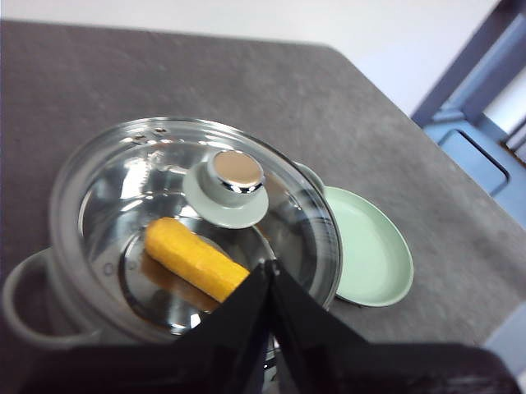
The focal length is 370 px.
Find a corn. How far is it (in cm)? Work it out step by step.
Pixel: (196, 258)
Opposite edges: (180, 276), (205, 240)
Span in pixels = √((205 - 180)² + (276 - 240)²) = 44 px
Actual span ≈ 4.1 cm
Depth = focal length · actual span / span in pixels = 370 · 4.1 / 44 = 34.5 cm
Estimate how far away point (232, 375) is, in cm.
7.0
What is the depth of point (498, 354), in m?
0.525
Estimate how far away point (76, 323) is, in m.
0.246
